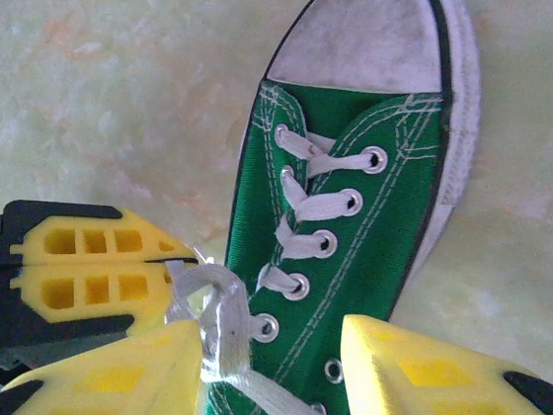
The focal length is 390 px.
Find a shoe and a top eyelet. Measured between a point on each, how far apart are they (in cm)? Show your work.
Shoe: at (358, 144), depth ≈ 13.2 cm
Top eyelet: at (378, 160), depth ≈ 13.1 cm
Offset in the image plane ≈ 0.8 cm
Depth offset = 13.2 - 13.1 = 0.1 cm
Straight-line distance = √(offset in the image plane² + depth offset²) = √(0.8² + 0.1²) = 0.8 cm
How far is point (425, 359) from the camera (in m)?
0.070
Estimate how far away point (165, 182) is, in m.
0.229
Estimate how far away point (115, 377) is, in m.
0.072
